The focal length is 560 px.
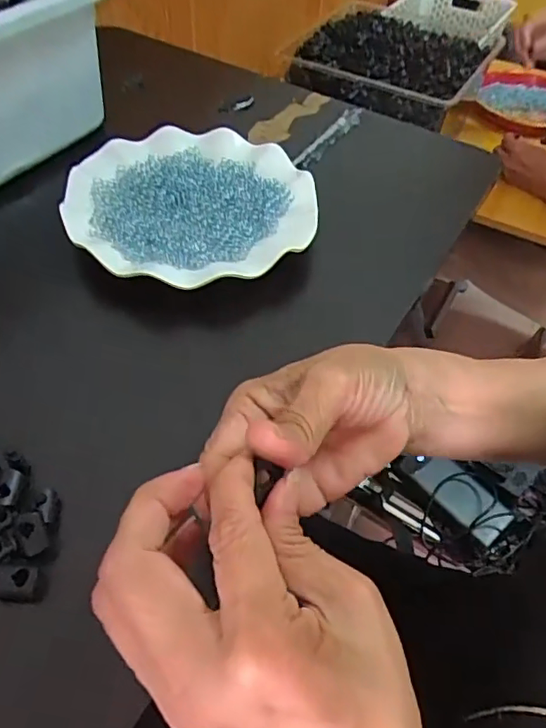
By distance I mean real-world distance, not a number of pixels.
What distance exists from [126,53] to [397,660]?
608mm

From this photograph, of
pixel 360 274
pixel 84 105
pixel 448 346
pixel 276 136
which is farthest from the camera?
pixel 448 346

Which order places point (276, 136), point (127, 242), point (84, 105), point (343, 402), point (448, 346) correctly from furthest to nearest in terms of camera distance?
point (448, 346) > point (276, 136) > point (84, 105) > point (127, 242) > point (343, 402)

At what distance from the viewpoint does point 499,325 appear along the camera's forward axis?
4.359ft

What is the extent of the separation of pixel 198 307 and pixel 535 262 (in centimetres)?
74.1

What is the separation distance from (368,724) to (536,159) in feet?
2.97

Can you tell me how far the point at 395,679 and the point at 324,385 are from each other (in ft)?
0.36

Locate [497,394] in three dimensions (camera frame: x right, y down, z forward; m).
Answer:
(0.123, 0.017, 0.307)

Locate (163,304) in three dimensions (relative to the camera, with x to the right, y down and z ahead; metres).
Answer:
(-0.076, -0.041, 0.389)

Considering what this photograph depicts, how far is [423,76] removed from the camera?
0.89 meters

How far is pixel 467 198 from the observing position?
50.2 centimetres

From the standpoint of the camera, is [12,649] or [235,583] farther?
[12,649]

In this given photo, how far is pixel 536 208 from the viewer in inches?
33.09

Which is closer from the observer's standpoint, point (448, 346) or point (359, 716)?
point (359, 716)

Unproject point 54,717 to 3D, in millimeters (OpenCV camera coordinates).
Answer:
(-93, 150, 238)

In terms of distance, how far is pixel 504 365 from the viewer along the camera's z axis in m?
0.33

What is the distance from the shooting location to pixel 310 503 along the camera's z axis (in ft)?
0.90

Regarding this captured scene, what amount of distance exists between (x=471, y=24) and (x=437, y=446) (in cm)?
118.2

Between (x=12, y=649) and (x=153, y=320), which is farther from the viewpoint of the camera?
(x=153, y=320)

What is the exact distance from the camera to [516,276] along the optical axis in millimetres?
937

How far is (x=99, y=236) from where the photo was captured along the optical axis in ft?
1.29

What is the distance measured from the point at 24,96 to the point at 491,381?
0.43 meters

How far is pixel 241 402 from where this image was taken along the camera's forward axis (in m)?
0.26
